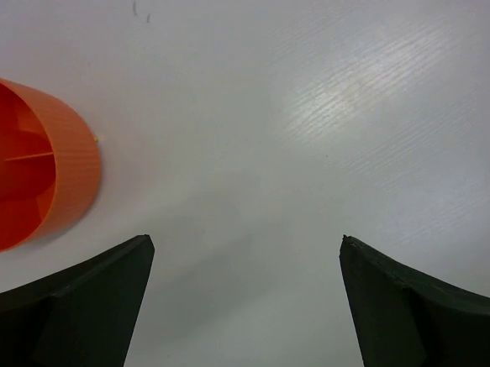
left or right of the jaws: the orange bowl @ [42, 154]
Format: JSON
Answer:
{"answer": "left"}
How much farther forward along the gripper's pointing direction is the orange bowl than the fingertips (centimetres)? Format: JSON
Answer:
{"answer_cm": 12.1}
